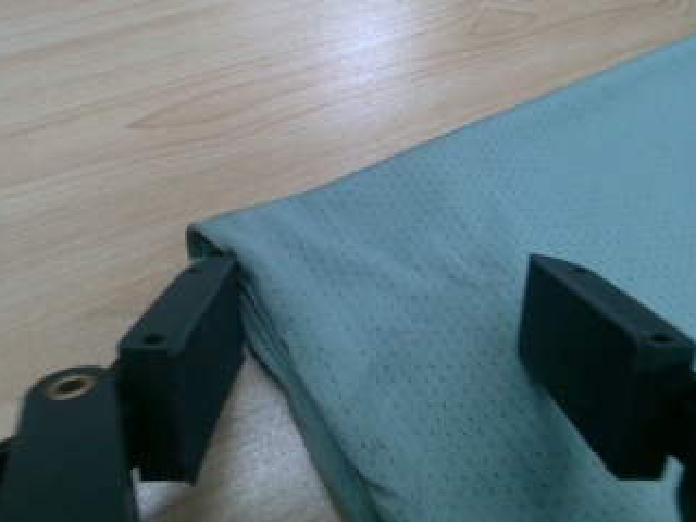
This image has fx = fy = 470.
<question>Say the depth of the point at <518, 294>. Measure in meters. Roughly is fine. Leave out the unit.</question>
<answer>0.10</answer>
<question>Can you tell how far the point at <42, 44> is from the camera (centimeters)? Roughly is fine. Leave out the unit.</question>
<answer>15</answer>
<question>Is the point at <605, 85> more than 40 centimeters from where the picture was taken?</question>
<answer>No</answer>
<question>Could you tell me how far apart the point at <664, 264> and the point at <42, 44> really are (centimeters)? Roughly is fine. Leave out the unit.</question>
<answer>20</answer>
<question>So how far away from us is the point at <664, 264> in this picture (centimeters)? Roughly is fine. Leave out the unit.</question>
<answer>13</answer>
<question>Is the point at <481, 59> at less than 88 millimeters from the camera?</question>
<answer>No</answer>
